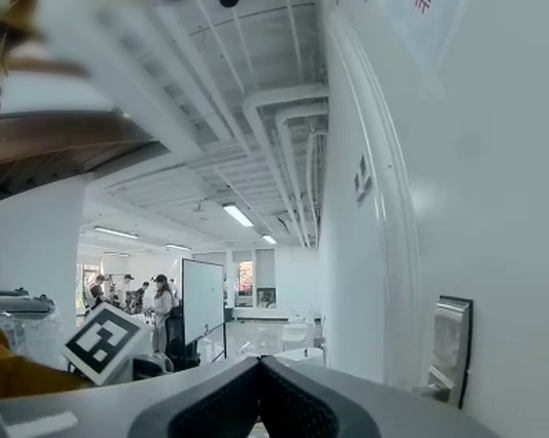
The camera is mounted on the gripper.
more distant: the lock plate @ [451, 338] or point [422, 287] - Point [422, 287].
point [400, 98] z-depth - 344 mm.
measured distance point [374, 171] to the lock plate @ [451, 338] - 400 mm.
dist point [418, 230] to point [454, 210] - 104 mm.
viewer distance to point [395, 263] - 380 mm.
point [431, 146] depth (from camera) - 269 mm.
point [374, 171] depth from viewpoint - 493 mm.
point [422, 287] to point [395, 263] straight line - 91 mm.
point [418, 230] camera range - 320 mm.
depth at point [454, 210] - 222 mm.
